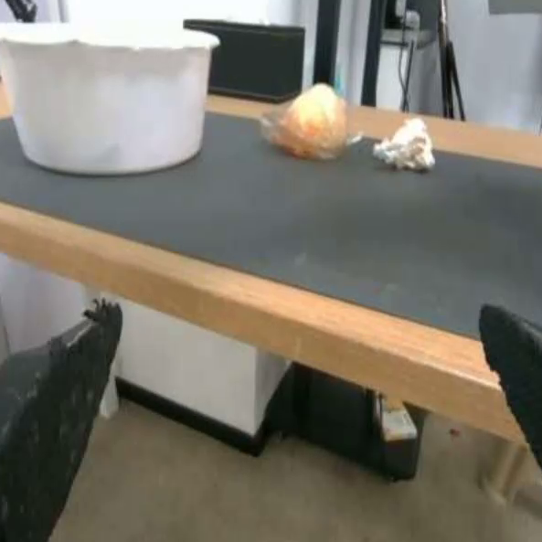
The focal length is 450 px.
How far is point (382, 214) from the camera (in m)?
0.40
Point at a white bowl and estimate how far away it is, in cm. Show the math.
Pixel: (107, 100)
Edges: (8, 96), (205, 103)
Size in the image = √((205 − 8)² + (103 − 96)²) = 197 px
Physical size ≈ 18.4 cm
Depth = focal length × physical size ÷ size in the image = 450 × 18.4 ÷ 197 = 42.0 cm
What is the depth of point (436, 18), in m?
2.29
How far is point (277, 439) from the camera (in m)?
1.39
